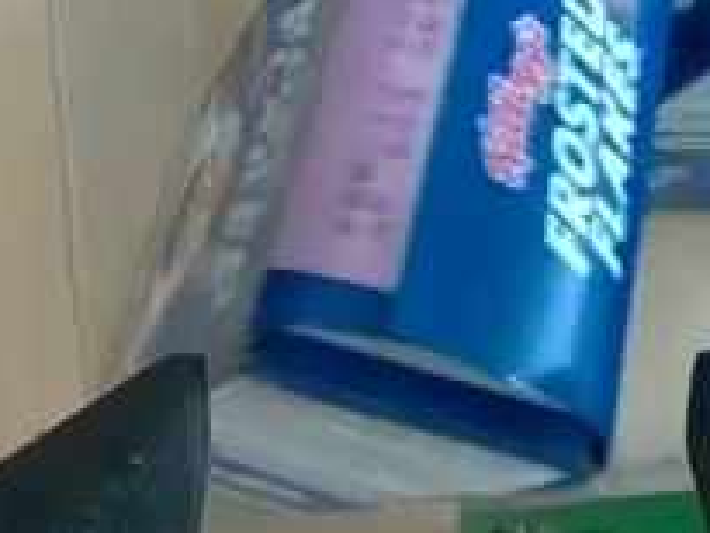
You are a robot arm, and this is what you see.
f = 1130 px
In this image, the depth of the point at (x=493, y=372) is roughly 10.7 cm.
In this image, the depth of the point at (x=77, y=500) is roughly 7.5 cm.
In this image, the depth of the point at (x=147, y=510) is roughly 8.4 cm.
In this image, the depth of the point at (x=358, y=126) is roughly 11.4 cm.
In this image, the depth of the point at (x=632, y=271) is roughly 11.9 cm.
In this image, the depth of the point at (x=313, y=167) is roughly 11.4 cm.
